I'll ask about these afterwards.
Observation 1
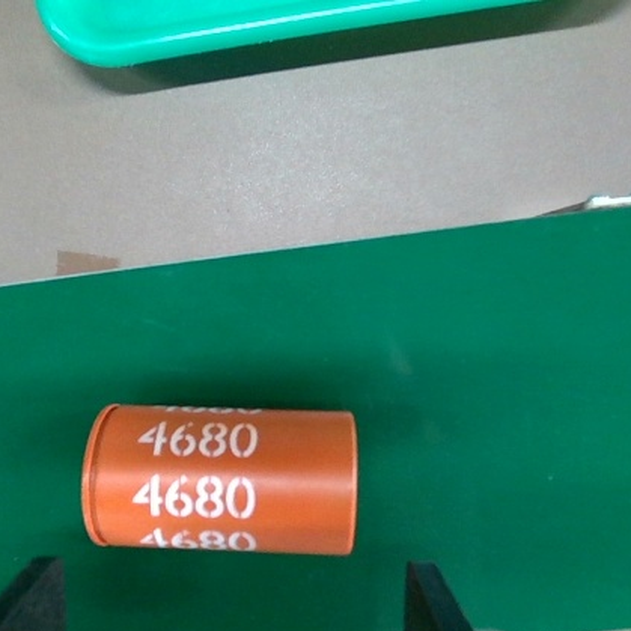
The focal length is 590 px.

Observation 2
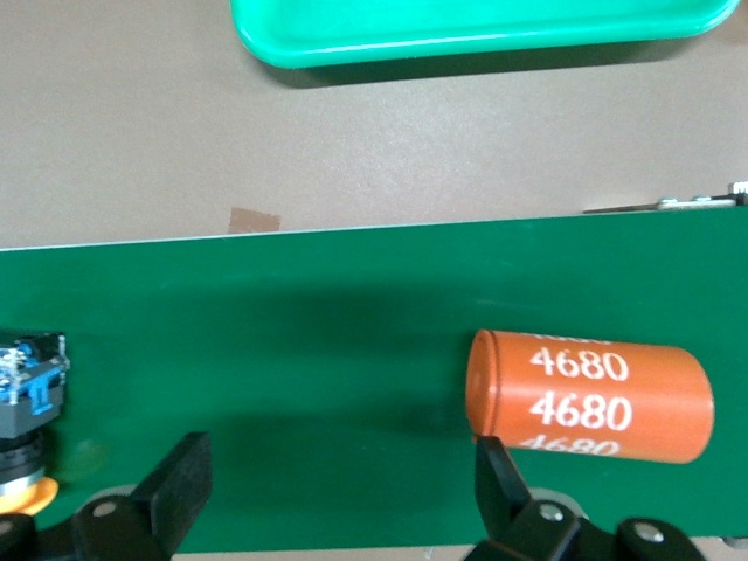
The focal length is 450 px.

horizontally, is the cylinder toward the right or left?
Right.

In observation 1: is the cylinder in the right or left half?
Left.

